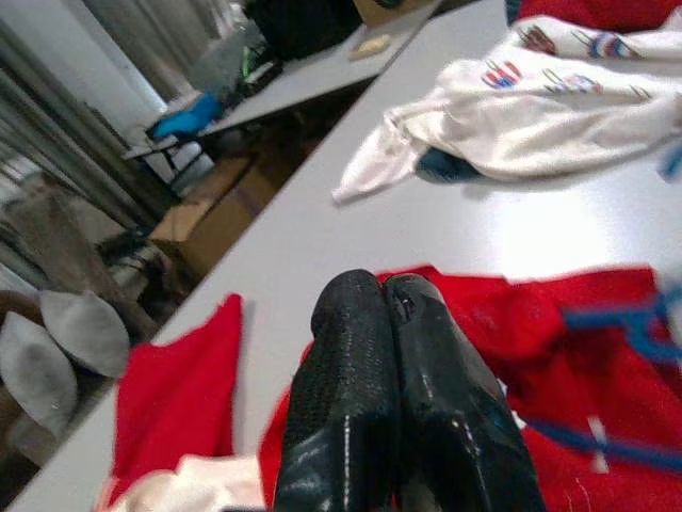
Between the spot at column 611, row 334 and the spot at column 265, row 337, the one more in the foreground is the spot at column 611, row 334.
Ranking the spot at column 389, row 282 and the spot at column 433, row 180 by depth, the farther comes out as the spot at column 433, row 180.
Straight-line distance, the spot at column 252, row 479 to the spot at column 433, row 180: 37 cm.
Seen from the camera, the spot at column 252, row 479 lies at a depth of 26 cm.
Relative to the camera, the spot at column 486, row 205 sits at a depth of 43 cm.
